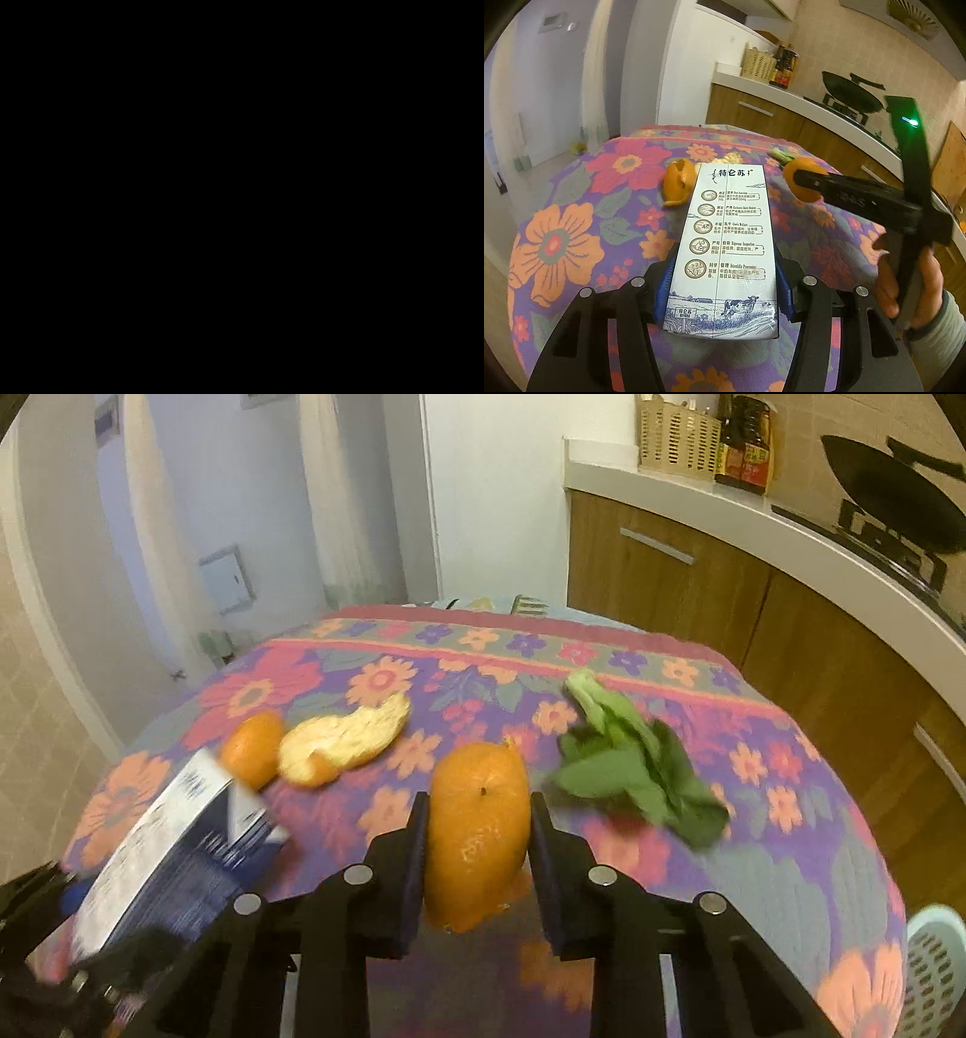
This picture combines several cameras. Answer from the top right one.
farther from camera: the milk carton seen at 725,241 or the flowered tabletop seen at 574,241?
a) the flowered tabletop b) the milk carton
a

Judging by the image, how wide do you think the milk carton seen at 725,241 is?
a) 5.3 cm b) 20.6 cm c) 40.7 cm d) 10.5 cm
a

